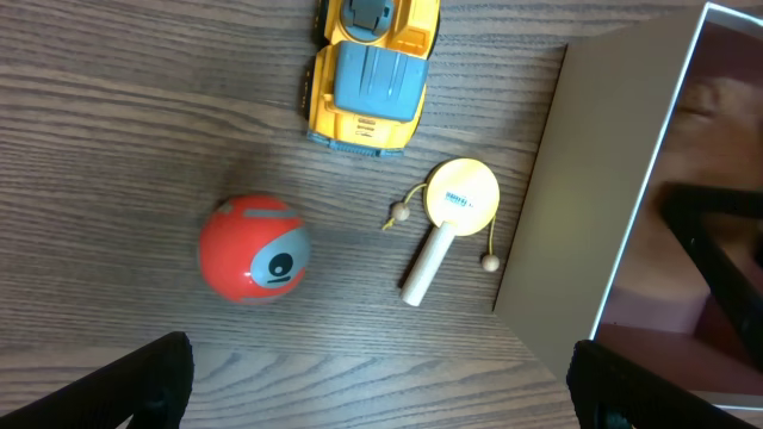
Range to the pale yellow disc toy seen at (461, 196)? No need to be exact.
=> 25 cm
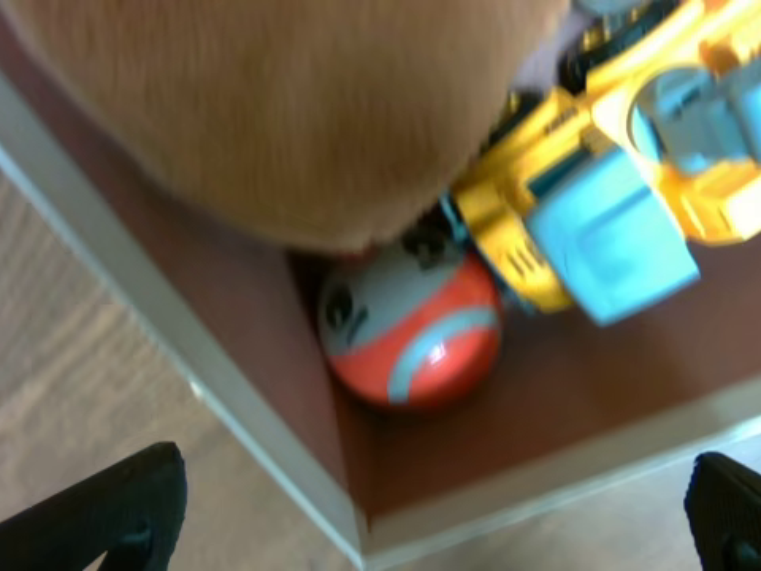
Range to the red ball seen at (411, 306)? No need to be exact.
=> 14 cm
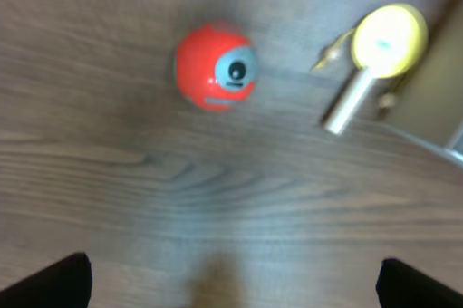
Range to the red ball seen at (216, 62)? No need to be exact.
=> 18 cm
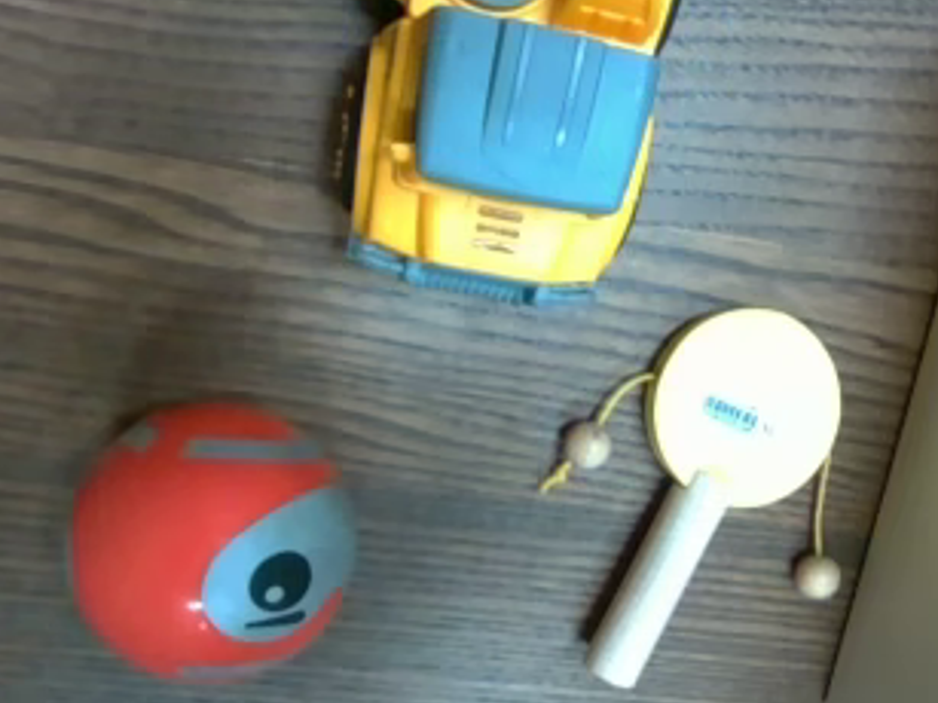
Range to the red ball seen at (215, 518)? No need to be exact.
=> 19 cm
